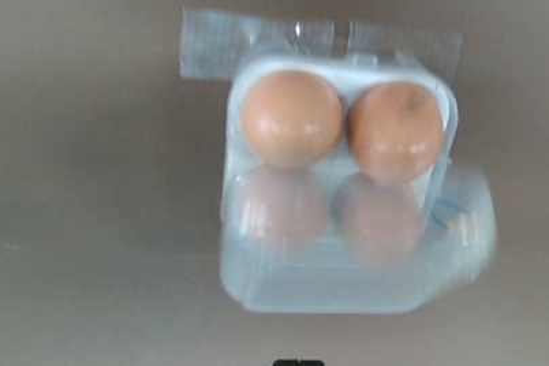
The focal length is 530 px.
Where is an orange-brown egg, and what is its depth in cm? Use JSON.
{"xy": [378, 216], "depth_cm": 24.7}
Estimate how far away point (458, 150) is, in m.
0.29
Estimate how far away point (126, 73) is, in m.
0.24
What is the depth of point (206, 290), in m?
0.32
